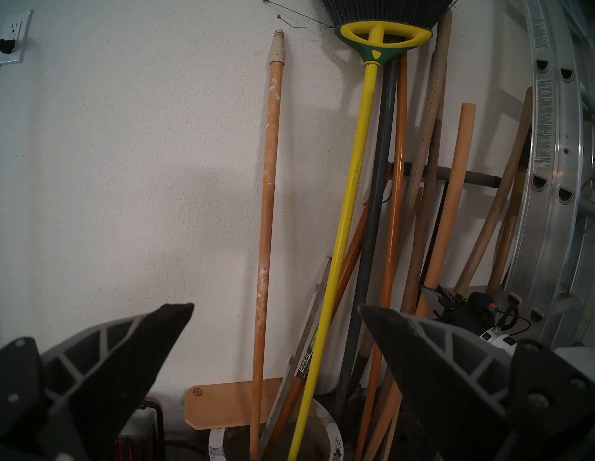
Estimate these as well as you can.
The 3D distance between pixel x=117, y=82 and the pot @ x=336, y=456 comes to 1008 mm.
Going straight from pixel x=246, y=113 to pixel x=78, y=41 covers 356 mm.
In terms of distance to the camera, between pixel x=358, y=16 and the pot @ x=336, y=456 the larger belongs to the pot @ x=336, y=456.
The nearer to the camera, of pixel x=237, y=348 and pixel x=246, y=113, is pixel x=246, y=113.
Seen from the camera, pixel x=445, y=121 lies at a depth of 700 mm.
